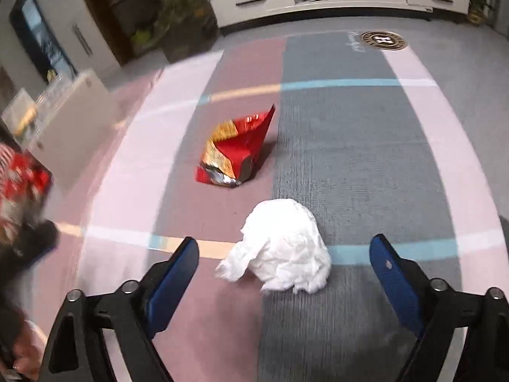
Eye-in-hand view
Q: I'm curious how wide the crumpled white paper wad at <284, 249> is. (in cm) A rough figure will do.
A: 6 cm
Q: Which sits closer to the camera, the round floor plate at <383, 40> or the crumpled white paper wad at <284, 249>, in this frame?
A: the crumpled white paper wad
